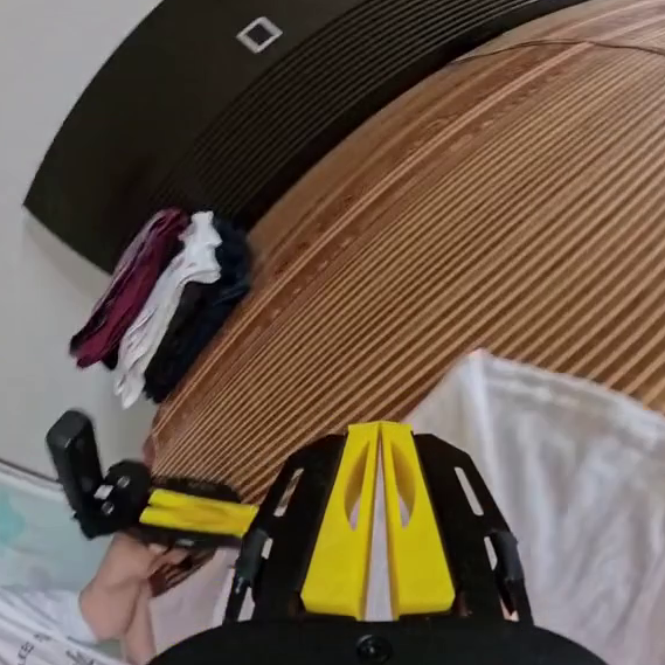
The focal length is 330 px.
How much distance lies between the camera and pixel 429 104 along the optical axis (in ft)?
2.025

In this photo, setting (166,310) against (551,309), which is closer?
(551,309)

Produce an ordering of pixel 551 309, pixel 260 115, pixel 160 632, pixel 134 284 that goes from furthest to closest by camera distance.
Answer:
pixel 260 115 > pixel 134 284 > pixel 160 632 > pixel 551 309

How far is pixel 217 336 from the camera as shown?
0.702 m

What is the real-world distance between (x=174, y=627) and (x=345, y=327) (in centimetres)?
56.7

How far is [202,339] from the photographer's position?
727mm

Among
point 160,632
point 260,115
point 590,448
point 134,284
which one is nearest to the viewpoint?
point 590,448

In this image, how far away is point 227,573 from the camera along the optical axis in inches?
14.01

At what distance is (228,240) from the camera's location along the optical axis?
2.679 feet

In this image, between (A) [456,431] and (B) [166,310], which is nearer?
(A) [456,431]

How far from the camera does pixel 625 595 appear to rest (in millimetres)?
101

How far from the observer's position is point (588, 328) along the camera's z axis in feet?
0.686

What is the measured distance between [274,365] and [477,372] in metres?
0.311

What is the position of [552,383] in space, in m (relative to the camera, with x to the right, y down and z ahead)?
(0.164, 0.034, 0.207)

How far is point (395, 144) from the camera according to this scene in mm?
583

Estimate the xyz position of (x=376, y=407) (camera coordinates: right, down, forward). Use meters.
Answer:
(0.044, 0.074, 0.321)

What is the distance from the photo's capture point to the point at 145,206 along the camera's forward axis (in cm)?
105.6

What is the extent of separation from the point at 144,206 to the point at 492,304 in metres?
1.207

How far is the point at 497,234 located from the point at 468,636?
13.81 inches

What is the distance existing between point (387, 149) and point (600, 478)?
2.108 feet

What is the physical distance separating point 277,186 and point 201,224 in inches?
13.95

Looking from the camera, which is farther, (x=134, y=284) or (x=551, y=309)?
(x=134, y=284)

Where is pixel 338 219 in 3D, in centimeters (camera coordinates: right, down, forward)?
(0.6, -19.7, 56.0)
